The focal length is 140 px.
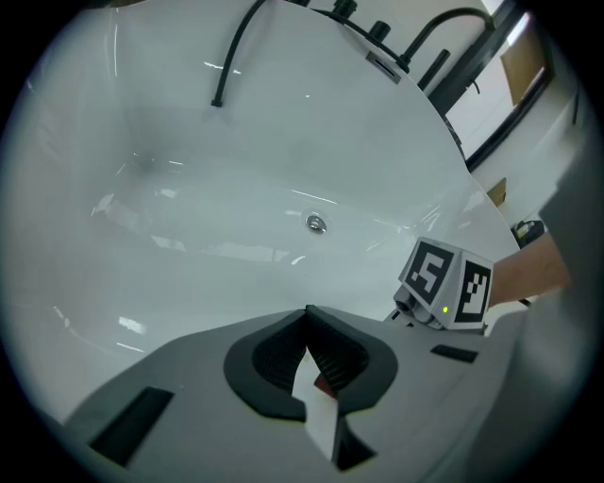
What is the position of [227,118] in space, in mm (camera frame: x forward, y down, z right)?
(233, -261, -167)

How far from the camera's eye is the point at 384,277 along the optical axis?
410 millimetres

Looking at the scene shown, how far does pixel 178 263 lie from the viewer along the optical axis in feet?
0.659

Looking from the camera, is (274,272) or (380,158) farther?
(380,158)

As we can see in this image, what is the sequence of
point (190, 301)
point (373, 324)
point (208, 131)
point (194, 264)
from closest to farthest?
point (373, 324) → point (190, 301) → point (194, 264) → point (208, 131)

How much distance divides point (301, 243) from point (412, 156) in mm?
465

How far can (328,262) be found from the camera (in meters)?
0.346

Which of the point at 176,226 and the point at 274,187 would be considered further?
the point at 274,187

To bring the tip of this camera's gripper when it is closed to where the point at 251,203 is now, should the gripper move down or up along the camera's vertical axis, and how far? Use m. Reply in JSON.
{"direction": "up", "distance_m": 0.136}

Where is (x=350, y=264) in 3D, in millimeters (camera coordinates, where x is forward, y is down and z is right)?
(373, 72, 124)

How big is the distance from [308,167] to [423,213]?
61.7 centimetres

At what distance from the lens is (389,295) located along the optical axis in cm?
38.7

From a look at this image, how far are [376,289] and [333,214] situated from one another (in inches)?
10.10

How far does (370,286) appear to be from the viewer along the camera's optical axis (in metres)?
0.370

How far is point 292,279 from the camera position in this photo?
28.6 cm

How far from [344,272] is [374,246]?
17.6cm

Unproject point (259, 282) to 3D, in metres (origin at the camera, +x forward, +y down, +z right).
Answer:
(0.255, 0.084, -0.086)

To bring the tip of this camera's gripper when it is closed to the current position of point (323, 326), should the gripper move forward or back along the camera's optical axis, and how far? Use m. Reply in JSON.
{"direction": "back", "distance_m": 0.029}

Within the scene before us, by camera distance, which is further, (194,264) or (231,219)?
(231,219)

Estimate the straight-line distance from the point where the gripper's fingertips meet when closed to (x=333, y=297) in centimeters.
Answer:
22.1

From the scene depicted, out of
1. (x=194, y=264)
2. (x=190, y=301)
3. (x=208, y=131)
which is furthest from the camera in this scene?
(x=208, y=131)

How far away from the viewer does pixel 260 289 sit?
0.250 meters

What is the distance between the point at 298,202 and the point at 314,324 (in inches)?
13.38

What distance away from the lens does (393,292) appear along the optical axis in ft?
1.310

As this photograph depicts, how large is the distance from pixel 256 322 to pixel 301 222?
301 mm

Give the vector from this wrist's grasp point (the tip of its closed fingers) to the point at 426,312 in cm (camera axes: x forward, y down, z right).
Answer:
(0.2, 2.5, 11.9)

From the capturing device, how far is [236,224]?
284 mm
